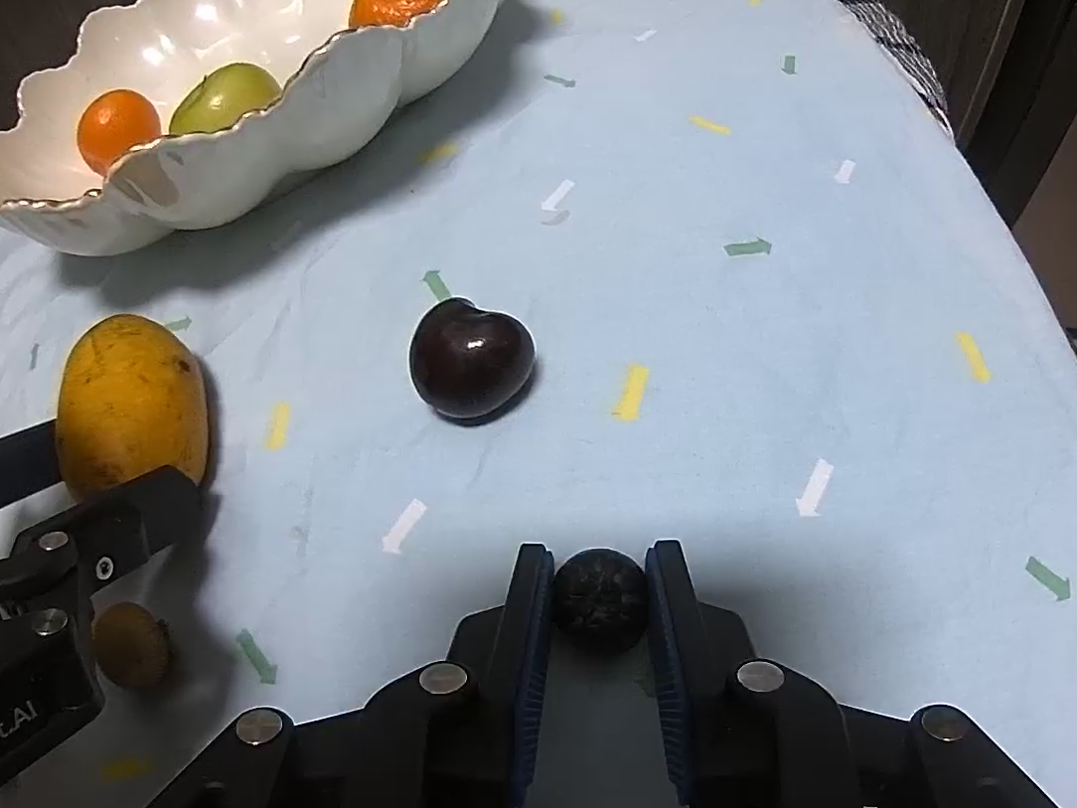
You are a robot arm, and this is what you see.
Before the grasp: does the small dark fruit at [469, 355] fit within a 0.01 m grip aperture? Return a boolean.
False

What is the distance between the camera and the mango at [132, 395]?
0.129 m from the camera.

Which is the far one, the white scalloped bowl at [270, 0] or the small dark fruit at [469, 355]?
The white scalloped bowl, by depth.

